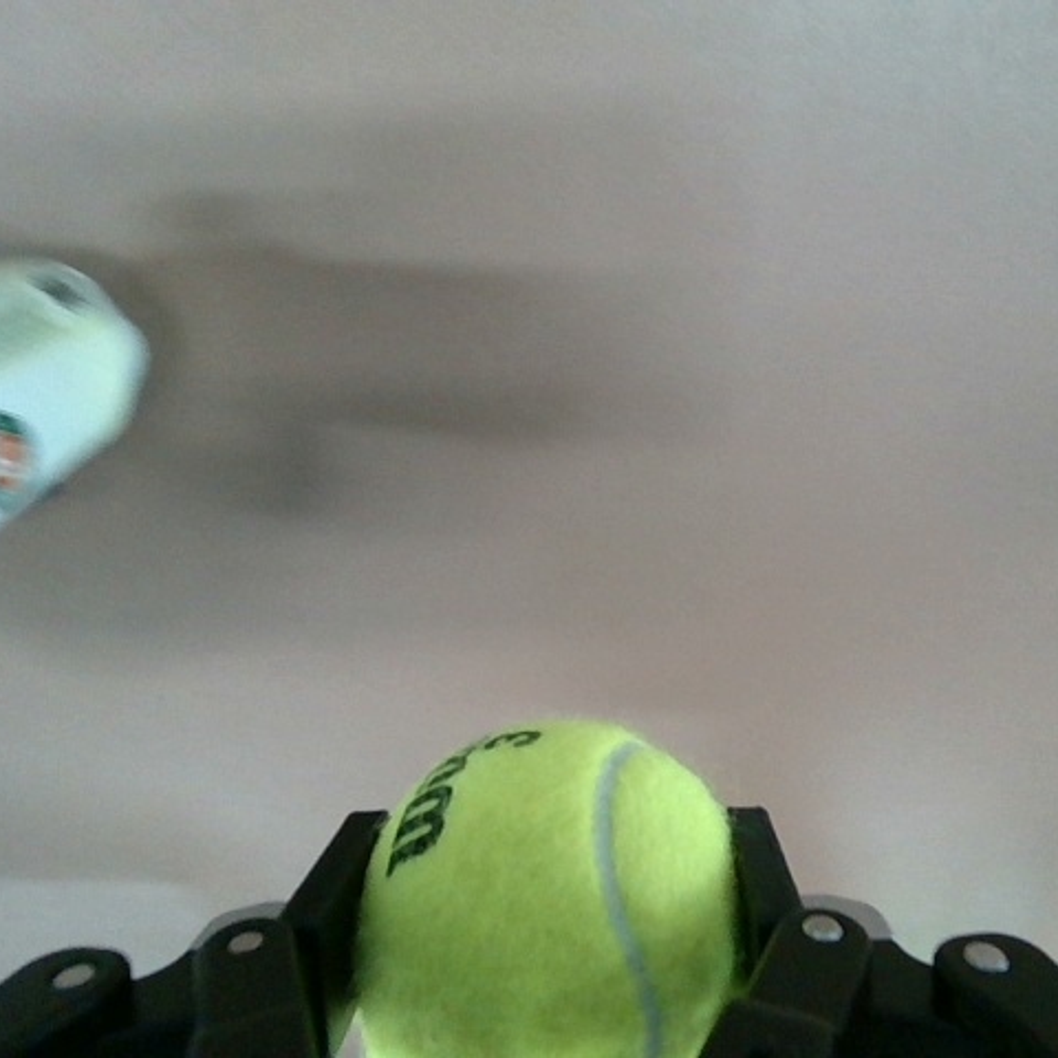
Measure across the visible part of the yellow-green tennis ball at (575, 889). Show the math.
Real size ~ 5.4 cm
Opposite edges: (366, 889), (732, 889)
Size in pixels = 732 - 366 = 366 px
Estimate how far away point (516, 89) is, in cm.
32.8
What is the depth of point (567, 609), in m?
0.449
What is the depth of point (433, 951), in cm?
10.8
